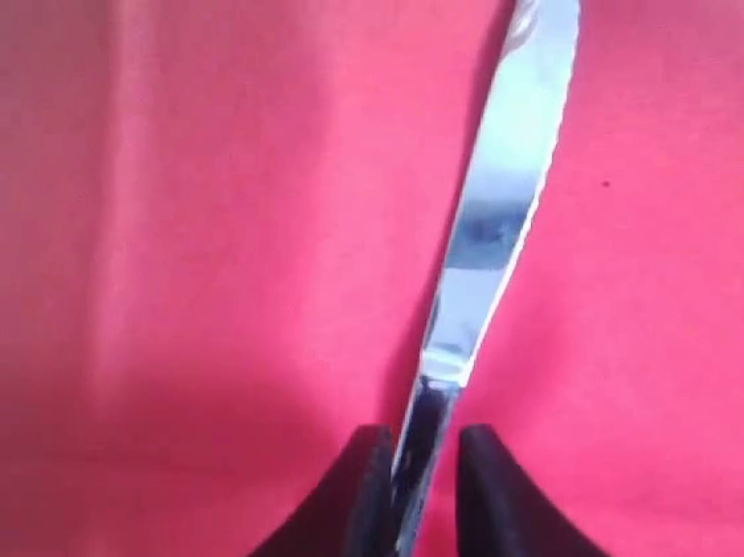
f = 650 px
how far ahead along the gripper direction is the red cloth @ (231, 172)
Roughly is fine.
4 cm
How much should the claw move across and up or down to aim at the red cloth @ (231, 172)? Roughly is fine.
left by 4 cm; up by 5 cm
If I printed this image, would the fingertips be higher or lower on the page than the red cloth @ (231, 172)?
lower
